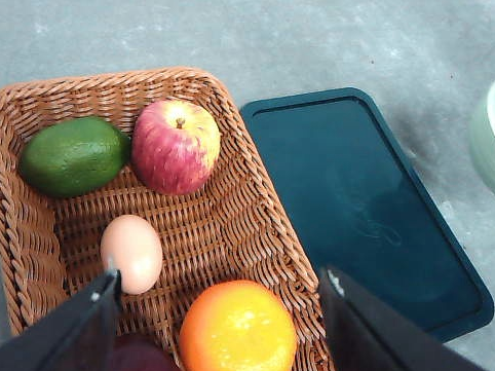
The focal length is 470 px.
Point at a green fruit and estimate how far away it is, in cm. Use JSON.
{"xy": [73, 155], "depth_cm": 34.2}
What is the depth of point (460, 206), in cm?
48.5
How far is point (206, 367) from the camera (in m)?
0.290
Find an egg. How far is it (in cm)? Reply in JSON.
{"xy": [130, 245], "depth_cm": 33.0}
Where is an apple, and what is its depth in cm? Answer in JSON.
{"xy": [176, 142], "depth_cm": 34.7}
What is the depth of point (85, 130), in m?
0.352
